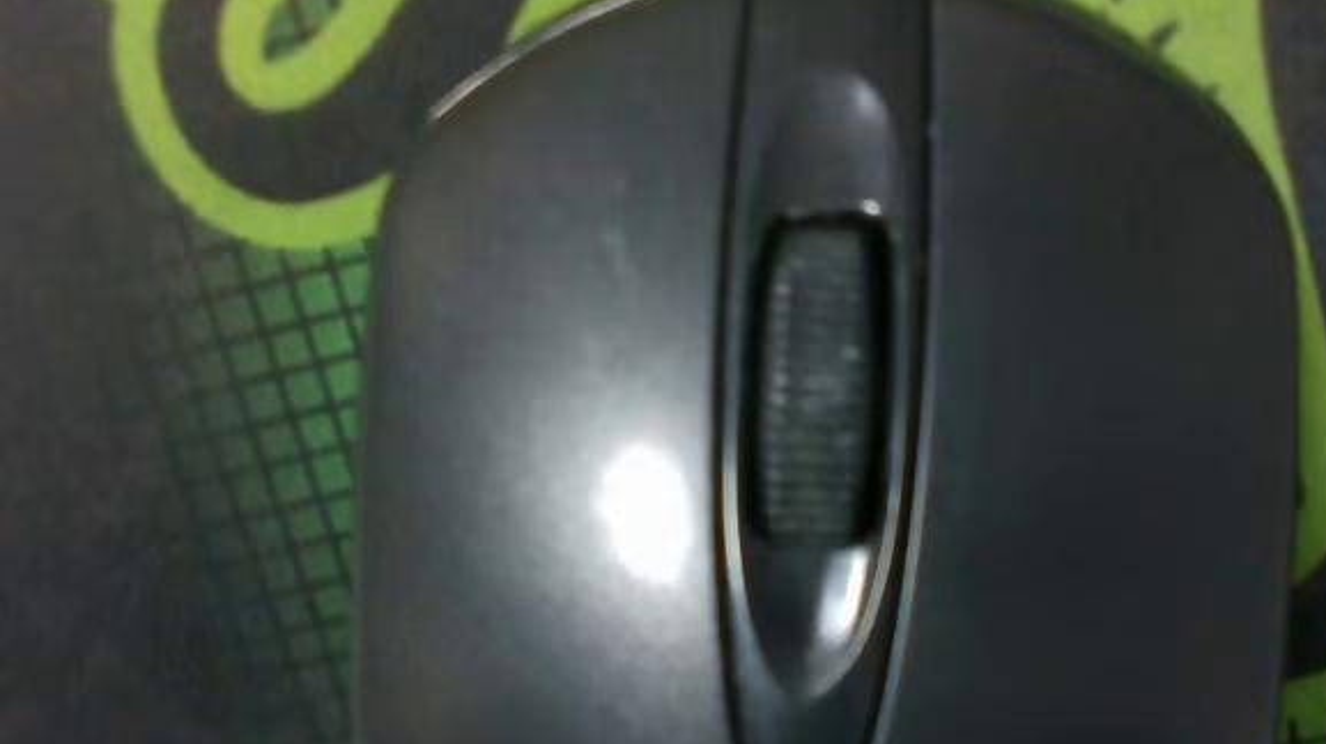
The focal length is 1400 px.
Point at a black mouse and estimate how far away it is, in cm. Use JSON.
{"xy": [830, 476], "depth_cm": 7.9}
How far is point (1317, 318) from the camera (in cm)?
10.1
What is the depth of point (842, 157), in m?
0.078
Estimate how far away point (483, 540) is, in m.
0.081
